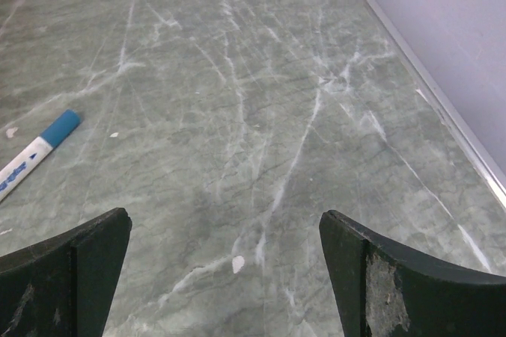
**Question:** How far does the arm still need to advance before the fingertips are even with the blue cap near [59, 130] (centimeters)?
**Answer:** 9.5 centimetres

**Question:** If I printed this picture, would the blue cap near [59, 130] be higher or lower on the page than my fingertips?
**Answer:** higher

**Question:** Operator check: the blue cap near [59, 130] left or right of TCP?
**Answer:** left

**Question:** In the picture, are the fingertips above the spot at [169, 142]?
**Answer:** no

